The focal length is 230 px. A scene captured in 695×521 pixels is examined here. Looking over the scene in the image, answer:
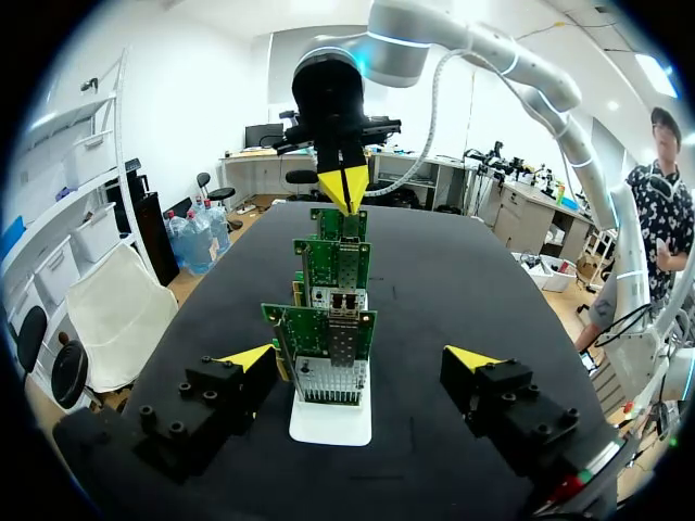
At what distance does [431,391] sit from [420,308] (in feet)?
0.453

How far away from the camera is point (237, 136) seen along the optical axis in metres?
2.408

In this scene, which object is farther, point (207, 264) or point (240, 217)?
point (240, 217)

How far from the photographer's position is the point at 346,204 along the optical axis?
0.194 meters

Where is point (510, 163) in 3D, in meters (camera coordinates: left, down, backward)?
(-1.407, -0.940, -1.604)

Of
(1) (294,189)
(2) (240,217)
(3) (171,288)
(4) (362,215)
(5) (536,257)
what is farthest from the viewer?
(1) (294,189)

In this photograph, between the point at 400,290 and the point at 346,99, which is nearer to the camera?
the point at 346,99

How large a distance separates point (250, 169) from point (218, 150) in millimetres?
753

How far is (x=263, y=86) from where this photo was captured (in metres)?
2.242

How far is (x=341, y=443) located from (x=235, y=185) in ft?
10.501

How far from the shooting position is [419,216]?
66.5 centimetres

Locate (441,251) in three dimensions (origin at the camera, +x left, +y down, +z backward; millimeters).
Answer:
(-188, -32, -492)

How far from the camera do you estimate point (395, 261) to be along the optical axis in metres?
0.445

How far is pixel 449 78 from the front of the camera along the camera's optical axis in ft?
6.535

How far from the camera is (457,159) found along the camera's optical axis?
2486 mm

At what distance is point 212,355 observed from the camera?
0.233m

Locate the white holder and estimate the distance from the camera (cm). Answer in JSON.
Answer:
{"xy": [329, 423], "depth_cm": 18.4}

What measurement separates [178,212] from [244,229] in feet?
2.537
